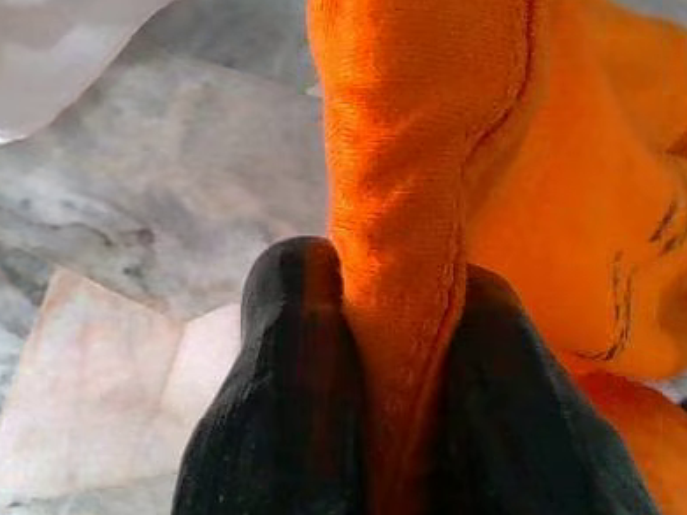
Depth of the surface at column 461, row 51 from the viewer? 7.3 cm
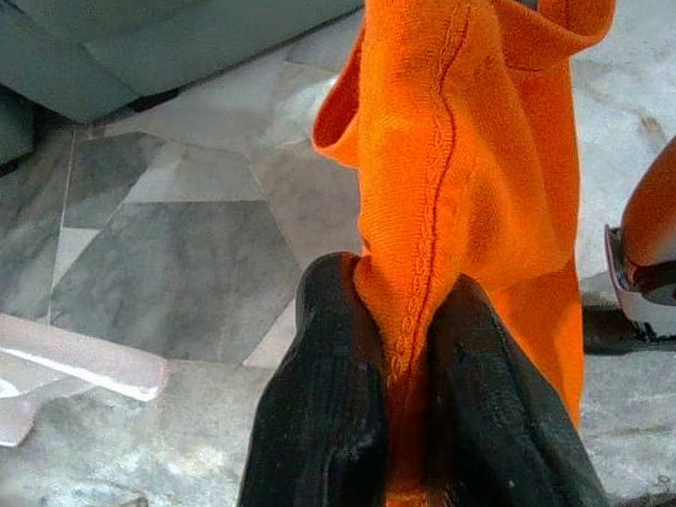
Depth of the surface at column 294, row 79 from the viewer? 104.1 cm
